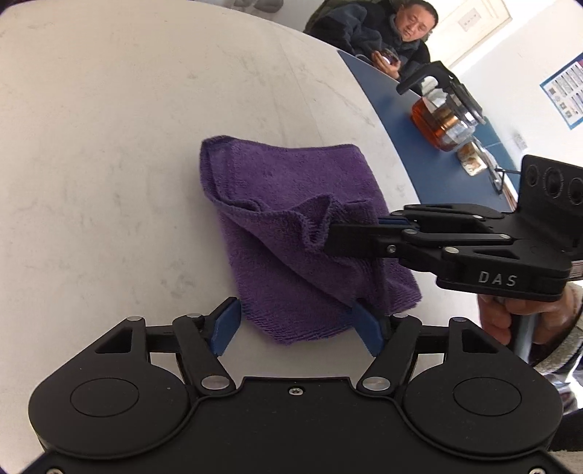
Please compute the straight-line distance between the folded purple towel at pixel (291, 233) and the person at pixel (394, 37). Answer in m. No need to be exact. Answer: 1.33
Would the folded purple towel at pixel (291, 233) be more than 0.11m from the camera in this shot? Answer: Yes
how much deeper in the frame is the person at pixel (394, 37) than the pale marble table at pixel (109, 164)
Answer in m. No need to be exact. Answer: 0.81
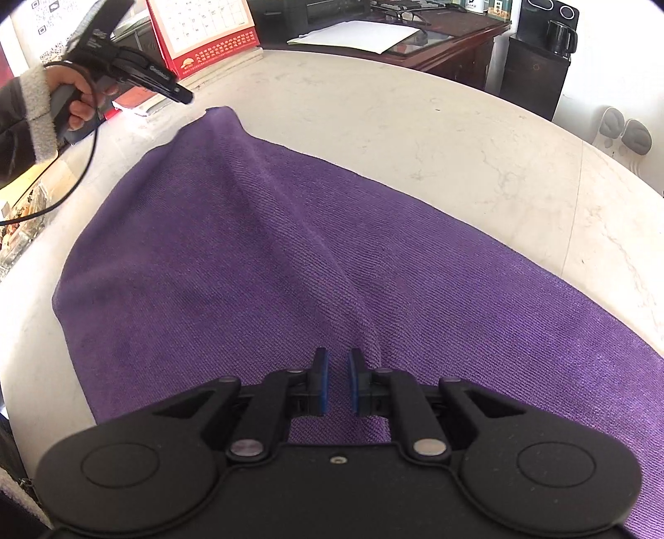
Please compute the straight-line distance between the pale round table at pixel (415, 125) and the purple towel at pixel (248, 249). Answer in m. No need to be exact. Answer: 0.22
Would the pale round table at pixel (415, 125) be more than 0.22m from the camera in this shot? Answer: Yes
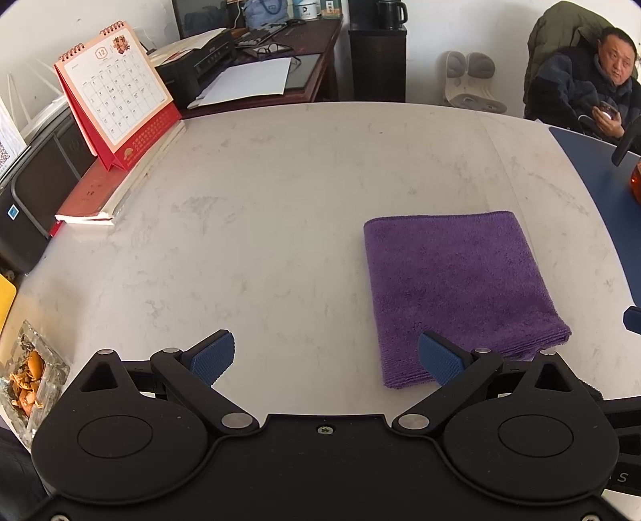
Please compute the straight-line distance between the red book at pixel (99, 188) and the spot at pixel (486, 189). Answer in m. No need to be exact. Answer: 0.61
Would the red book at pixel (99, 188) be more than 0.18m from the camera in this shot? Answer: Yes
